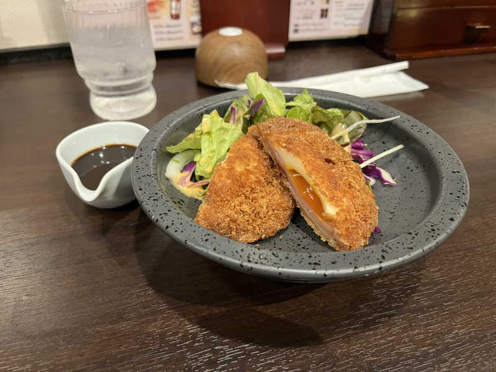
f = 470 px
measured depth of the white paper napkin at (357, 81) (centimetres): 49.7
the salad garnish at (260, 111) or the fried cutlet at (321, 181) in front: fried cutlet
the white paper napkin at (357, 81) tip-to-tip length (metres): 0.220
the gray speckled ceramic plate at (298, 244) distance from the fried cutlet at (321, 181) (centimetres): 4.2
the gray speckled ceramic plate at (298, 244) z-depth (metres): 0.290
